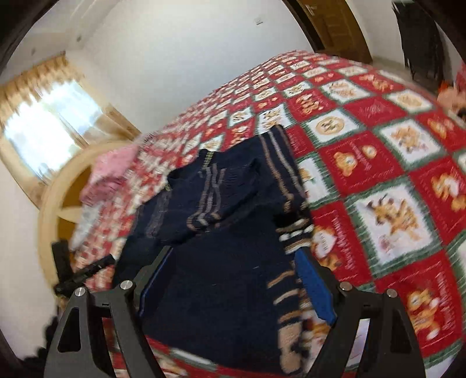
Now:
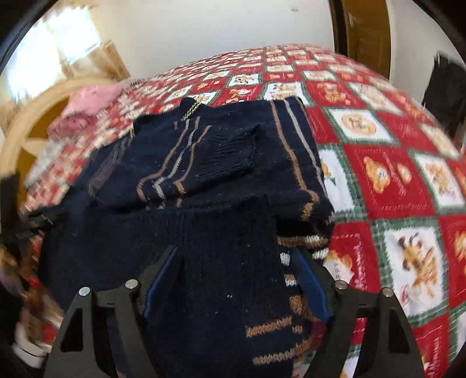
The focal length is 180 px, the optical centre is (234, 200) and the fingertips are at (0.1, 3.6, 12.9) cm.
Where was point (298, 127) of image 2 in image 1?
[279, 151]
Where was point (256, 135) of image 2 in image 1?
[256, 167]
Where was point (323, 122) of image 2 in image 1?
[303, 136]
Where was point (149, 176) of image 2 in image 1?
[193, 214]
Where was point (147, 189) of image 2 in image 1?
[195, 223]
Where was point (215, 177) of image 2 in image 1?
[236, 203]
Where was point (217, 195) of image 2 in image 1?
[238, 214]
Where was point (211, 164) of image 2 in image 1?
[232, 195]
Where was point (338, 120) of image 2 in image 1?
[313, 130]
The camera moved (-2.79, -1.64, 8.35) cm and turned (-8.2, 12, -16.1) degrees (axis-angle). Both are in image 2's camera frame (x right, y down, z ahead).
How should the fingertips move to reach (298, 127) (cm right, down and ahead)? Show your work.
In image 1: (279, 151)
Lens distortion: too large to triangulate
Estimated depth ~ 16.3 cm
Right of the camera ~ 6.4 cm
Down from the camera ~ -7.4 cm
From the fingertips = (right, down, depth) - fingertips = (6.4, -7.4, 16.3) - (0.1, 3.6, 12.9) = (6.3, -11.0, 3.4) cm
If I closed now, would that point be between the fingertips? no
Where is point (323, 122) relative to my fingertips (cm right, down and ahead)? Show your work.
In image 1: (303, 136)
Lens distortion: too large to triangulate
Estimated depth ~ 20.1 cm
Right of the camera ~ 11.9 cm
Down from the camera ~ -10.4 cm
From the fingertips = (right, down, depth) - fingertips = (11.9, -10.4, 20.1) - (0.1, 3.6, 12.9) = (11.8, -14.0, 7.2) cm
If I closed now, would that point be between the fingertips? no
